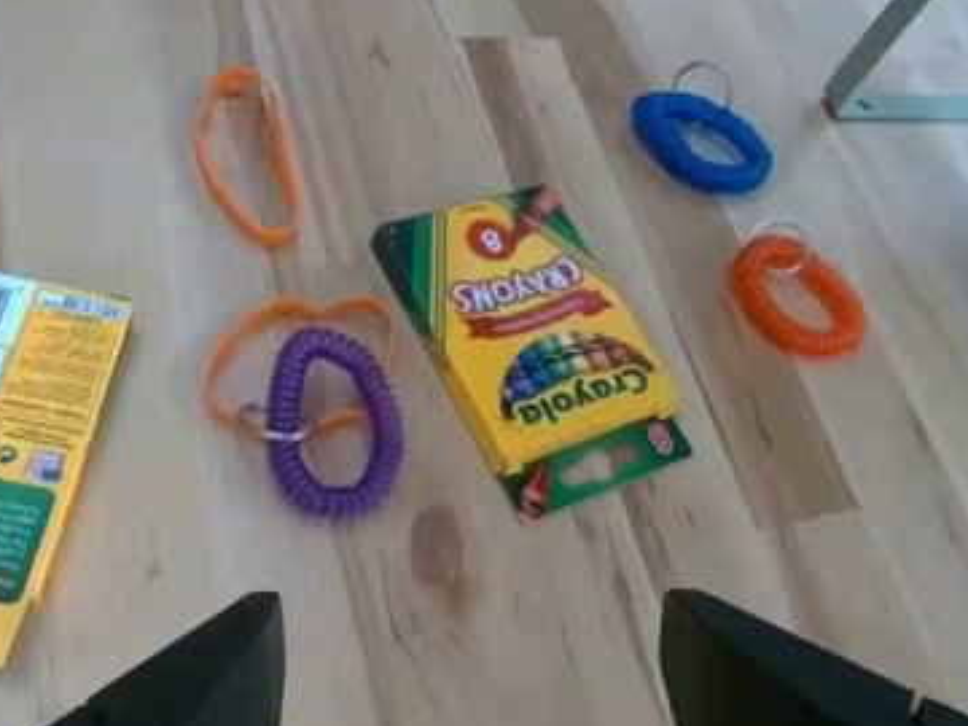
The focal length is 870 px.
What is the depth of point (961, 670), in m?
0.282
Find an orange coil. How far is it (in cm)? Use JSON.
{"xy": [775, 256], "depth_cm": 33.7}
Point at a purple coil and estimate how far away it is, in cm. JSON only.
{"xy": [315, 342], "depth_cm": 26.5}
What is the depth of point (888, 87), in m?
0.406
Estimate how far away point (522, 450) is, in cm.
27.4
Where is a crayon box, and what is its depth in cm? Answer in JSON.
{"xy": [541, 353], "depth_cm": 28.9}
